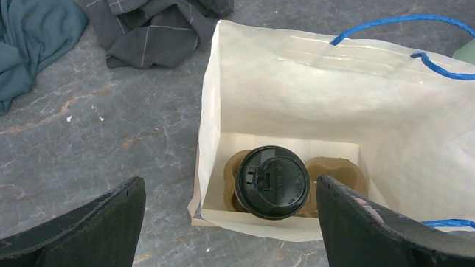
(1) Is the grey cloth located at (155, 6) beyond where the jaws end up after a 16 centimetres advance along their pointing direction? True or false?
Solution: True.
(2) Which way is the white paper bag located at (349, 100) from the fingertips, left or right, and how far?
Solution: 13.7 centimetres right.
(3) Would the gripper still be short of the round black lid after advancing 6.5 centimetres in the direction it points? True or false?
Solution: True.
(4) In gripper-forward terms, how far away is the white paper bag from the tips?
Solution: 19.1 centimetres.
